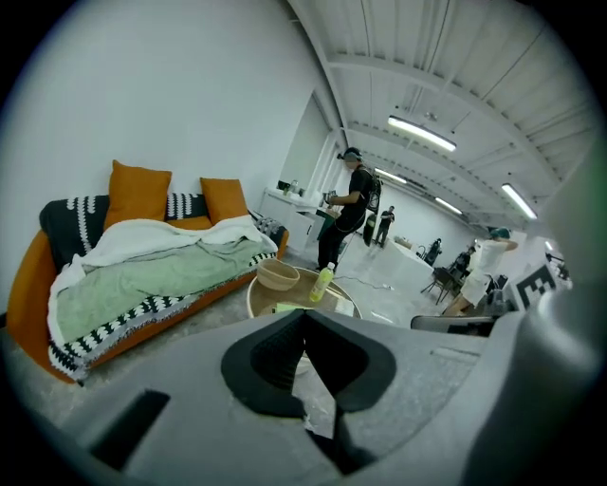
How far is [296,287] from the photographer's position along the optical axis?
76.9 centimetres

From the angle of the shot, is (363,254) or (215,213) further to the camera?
(363,254)

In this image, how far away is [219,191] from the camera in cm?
104.6

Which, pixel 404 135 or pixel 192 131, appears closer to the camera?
pixel 192 131

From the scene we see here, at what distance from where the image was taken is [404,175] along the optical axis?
3.984m

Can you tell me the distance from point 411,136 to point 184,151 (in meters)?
3.805

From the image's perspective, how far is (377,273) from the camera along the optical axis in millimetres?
2631

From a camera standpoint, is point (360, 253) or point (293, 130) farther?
point (360, 253)

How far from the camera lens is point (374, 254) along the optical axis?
12.646ft

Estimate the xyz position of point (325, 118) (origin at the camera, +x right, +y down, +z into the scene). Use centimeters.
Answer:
(44.9, -253.6, 247.2)

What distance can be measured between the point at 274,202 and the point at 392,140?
3.044 meters

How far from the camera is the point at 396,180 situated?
4.462 metres

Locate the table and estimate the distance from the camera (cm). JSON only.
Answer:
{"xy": [253, 296], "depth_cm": 59.4}

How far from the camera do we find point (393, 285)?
235.9 centimetres

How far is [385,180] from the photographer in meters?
4.622

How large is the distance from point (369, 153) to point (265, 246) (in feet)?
16.075

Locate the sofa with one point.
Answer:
(28, 296)

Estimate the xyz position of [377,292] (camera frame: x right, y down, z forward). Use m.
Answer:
(1.107, 0.813, 1.951)

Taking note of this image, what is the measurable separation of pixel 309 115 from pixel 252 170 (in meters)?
1.646
